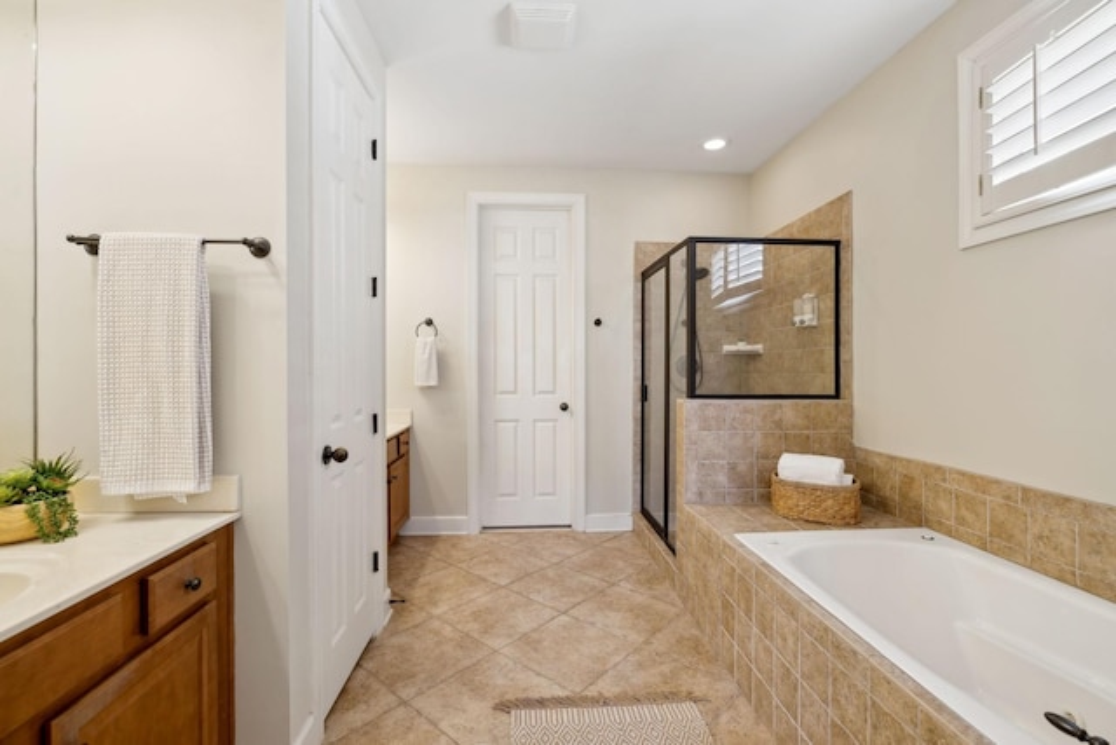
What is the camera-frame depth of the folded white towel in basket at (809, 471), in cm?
208.2
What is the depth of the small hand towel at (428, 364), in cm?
301.8
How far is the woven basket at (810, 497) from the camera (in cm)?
199.8
